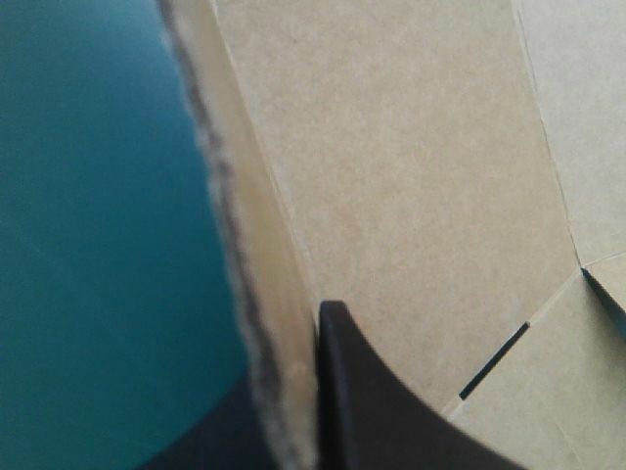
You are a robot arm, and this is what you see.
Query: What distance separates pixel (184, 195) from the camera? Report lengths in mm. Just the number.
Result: 283
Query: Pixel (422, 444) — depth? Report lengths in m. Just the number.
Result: 0.063
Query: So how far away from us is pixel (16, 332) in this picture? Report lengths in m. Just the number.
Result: 0.293
